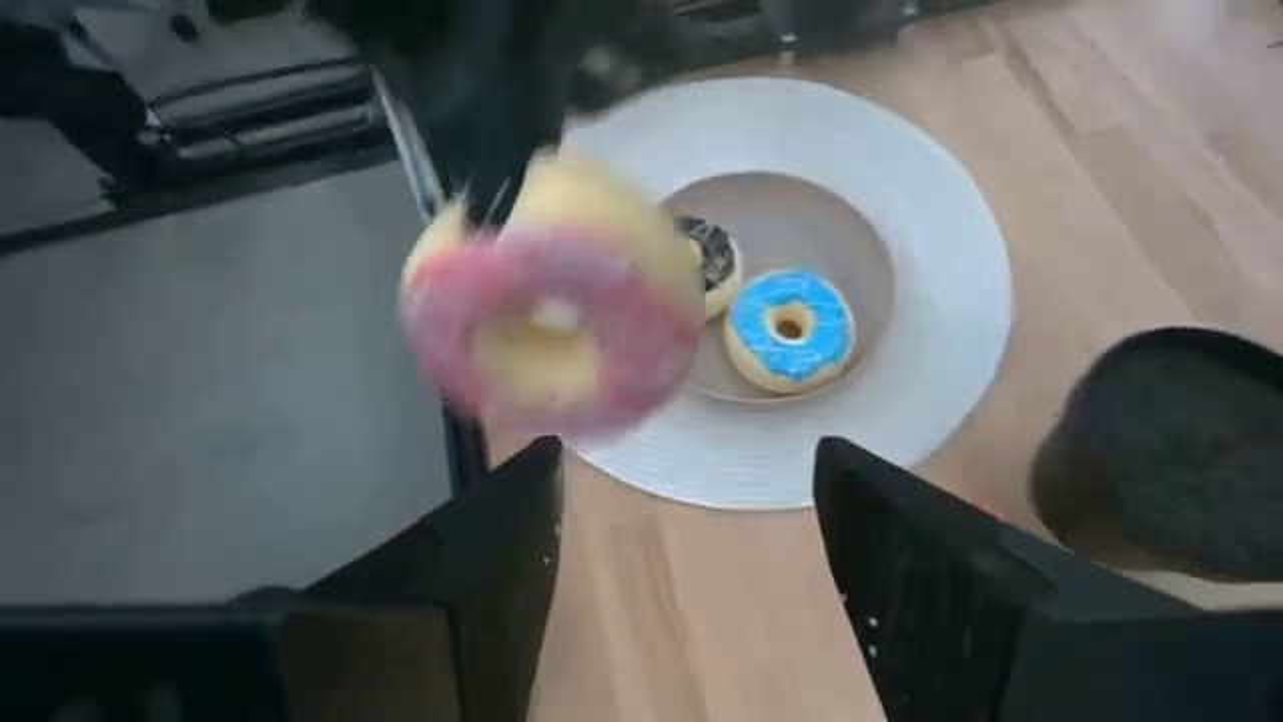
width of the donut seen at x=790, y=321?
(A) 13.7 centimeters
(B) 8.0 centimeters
B

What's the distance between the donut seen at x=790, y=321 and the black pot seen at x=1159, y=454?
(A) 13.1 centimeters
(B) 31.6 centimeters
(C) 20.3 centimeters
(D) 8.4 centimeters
C

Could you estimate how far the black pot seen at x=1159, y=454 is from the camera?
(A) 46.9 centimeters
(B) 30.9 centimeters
B

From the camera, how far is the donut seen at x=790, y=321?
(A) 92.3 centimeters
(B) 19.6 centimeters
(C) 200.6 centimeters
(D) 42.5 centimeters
D

